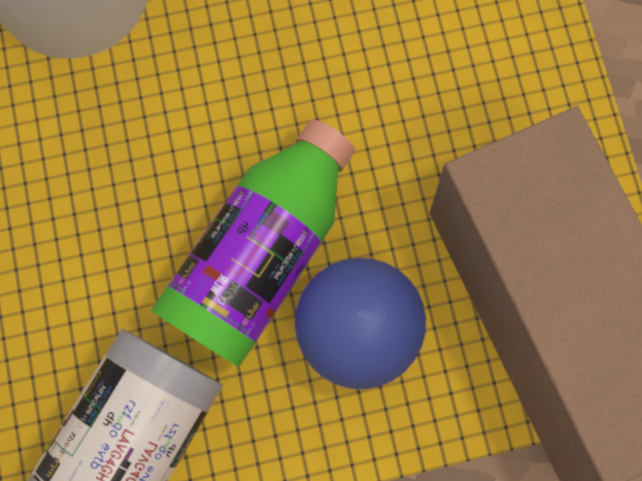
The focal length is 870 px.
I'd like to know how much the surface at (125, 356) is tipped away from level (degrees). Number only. 29
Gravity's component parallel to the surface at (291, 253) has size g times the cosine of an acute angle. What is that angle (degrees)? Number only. 41
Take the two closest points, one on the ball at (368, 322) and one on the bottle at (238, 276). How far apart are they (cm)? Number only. 0.8
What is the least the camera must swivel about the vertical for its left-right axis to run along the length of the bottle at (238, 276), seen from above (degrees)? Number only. 57
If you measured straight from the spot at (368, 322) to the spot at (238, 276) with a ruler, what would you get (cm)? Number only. 6.9
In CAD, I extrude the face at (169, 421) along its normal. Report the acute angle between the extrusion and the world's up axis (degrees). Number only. 42
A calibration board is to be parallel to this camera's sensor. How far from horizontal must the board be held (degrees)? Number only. 13
